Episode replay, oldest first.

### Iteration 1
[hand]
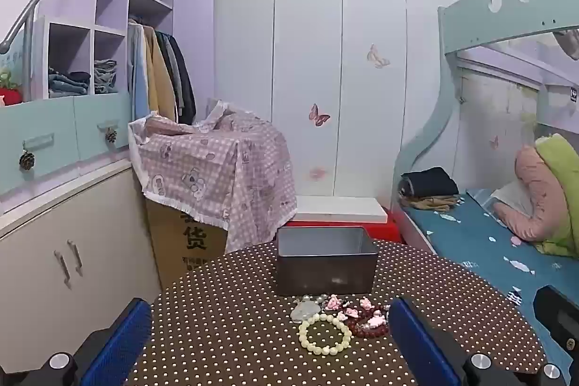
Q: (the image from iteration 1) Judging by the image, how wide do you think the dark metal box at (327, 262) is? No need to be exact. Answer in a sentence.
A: I'd put it at 0.14 m.

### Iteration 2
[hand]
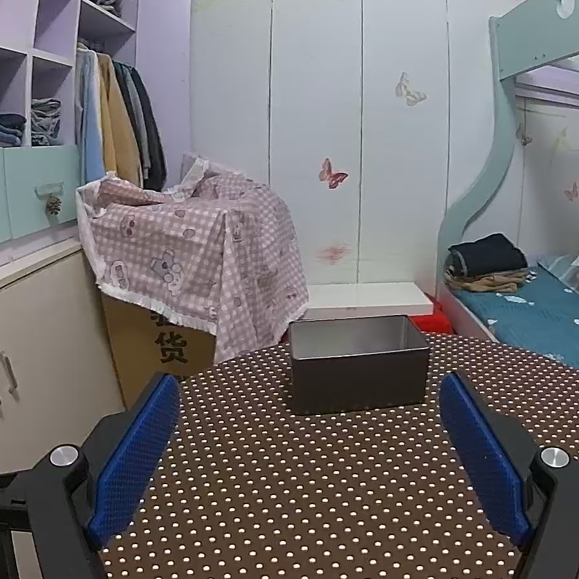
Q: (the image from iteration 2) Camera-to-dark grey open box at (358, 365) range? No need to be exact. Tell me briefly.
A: Approximately 0.39 m.
